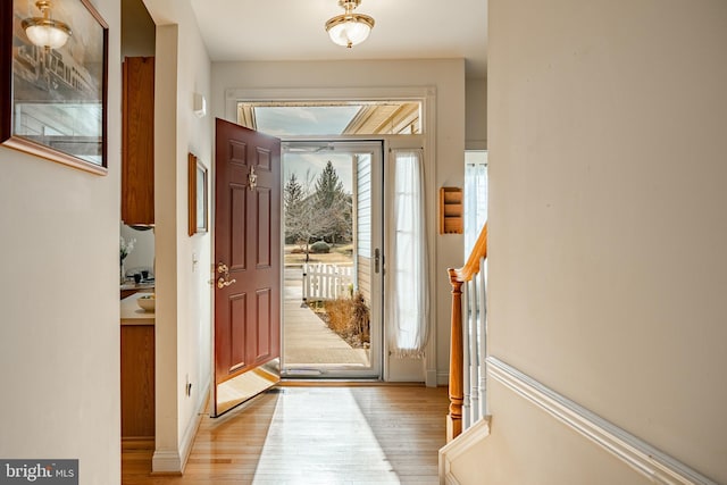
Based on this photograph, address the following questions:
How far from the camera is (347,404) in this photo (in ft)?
10.9

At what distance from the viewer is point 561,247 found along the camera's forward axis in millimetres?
1247

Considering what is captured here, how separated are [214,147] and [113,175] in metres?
1.89

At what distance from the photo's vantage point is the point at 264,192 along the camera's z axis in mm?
3588

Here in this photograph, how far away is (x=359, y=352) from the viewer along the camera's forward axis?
3.98m

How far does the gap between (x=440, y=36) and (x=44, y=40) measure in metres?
2.87

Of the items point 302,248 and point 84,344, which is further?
point 302,248

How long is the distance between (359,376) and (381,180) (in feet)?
5.83

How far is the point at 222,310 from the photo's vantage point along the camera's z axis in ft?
10.2

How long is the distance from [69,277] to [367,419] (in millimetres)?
2318

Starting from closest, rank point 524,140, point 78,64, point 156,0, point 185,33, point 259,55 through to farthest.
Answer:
point 78,64 → point 524,140 → point 156,0 → point 185,33 → point 259,55

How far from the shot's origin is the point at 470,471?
188 centimetres

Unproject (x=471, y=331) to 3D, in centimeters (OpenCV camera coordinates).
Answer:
(50, 41, 202)

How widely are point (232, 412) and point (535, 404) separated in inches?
96.0

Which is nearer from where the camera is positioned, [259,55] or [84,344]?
[84,344]

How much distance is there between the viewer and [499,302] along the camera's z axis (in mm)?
1675

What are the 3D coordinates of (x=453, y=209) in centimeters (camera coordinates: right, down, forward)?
(78, -28, 375)

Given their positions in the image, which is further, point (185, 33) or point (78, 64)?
point (185, 33)

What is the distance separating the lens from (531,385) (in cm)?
137

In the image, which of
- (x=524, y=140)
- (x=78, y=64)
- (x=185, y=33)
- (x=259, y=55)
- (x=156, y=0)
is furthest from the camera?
(x=259, y=55)

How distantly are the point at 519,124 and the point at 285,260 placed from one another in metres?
2.79

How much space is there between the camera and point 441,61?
12.3 feet

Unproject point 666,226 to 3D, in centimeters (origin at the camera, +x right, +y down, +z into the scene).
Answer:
(61, -3, 87)
